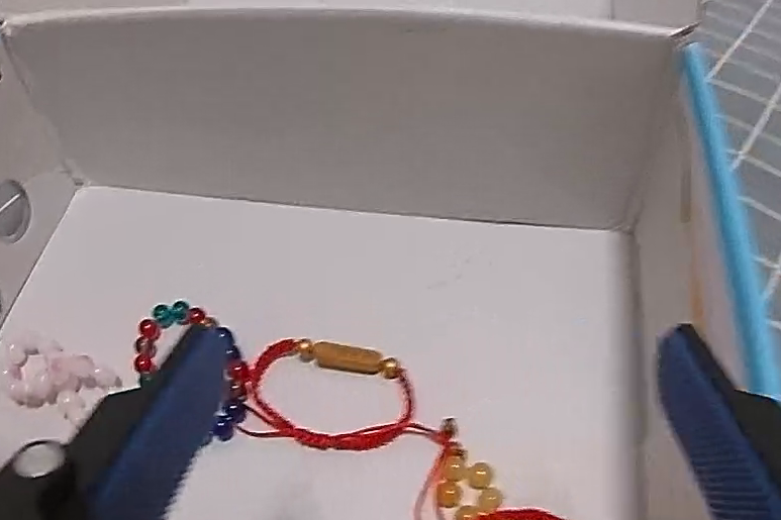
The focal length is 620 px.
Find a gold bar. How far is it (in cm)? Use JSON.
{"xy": [350, 358], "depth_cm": 25.2}
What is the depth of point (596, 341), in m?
0.265
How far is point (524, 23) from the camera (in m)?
0.232
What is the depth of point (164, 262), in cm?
29.7
